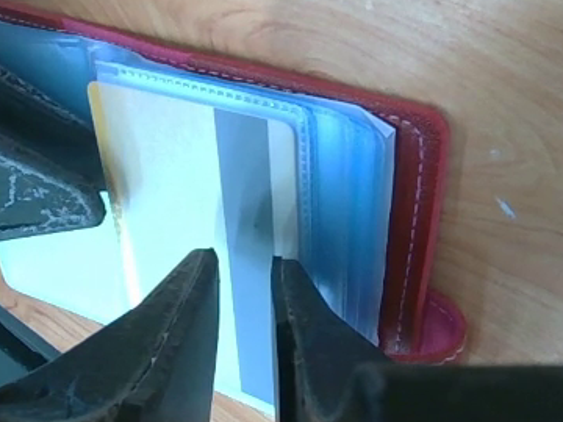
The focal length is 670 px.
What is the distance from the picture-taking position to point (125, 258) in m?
0.174

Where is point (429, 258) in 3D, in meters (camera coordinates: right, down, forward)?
(0.029, 0.009, 0.133)

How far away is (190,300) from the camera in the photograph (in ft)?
0.366

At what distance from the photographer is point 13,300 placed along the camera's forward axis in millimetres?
275

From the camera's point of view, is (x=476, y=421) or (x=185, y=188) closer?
(x=476, y=421)

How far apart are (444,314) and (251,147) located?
0.172 ft

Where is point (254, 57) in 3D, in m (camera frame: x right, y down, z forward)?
(-0.006, -0.032, 0.137)

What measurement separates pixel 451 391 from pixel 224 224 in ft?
0.384

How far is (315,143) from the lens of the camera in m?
0.127

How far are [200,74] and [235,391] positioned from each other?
0.274 ft

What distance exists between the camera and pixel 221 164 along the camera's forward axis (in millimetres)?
141

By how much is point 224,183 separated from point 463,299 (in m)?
0.055

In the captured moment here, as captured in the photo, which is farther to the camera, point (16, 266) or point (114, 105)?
point (16, 266)

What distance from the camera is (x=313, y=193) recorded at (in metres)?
0.133

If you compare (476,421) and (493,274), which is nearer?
(476,421)

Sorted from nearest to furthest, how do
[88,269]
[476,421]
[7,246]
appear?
[476,421]
[88,269]
[7,246]

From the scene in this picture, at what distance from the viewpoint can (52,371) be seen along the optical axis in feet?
0.270

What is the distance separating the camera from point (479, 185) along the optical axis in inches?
4.81

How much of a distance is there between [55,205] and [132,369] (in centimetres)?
8.8

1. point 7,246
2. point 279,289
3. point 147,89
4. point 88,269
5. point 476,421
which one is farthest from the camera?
point 7,246

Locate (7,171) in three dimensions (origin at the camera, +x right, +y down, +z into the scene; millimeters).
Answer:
(-64, -9, 154)

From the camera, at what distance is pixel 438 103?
0.119 meters

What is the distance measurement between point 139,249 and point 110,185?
0.058ft
